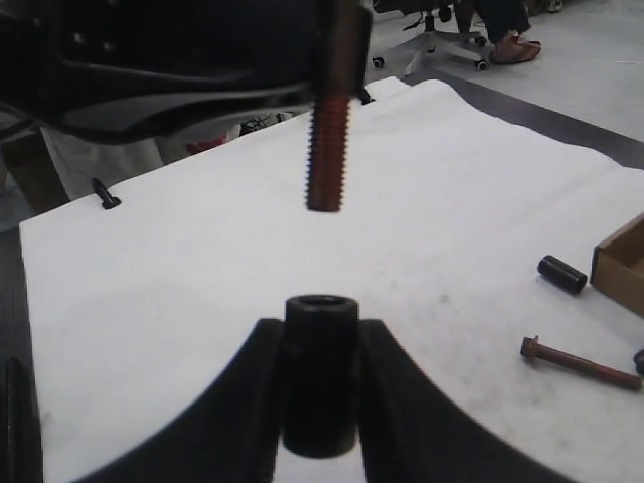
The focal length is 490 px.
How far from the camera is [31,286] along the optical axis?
0.539m

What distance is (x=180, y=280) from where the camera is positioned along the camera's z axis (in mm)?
505

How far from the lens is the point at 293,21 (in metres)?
0.108

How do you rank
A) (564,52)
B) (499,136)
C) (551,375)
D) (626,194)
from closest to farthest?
(551,375)
(626,194)
(499,136)
(564,52)

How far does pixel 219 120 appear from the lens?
0.455 feet

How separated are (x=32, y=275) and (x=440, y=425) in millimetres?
591

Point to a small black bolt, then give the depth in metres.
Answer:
(106,194), 0.665 metres

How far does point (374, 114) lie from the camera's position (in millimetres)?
719

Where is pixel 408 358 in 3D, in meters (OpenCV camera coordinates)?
(0.017, 0.027, 0.097)

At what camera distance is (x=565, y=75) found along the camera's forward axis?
7.933ft

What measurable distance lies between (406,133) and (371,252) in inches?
9.55

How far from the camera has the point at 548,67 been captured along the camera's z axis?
2522 mm

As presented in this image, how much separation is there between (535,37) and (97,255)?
2.964m

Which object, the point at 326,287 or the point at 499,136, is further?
the point at 499,136

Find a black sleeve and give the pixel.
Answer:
(320, 377)

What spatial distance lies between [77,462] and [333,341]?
343 millimetres

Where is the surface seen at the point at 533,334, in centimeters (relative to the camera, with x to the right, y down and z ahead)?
(16.1, 8.7, 37.8)

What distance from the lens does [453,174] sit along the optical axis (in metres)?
0.571

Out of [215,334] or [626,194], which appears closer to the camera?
[215,334]
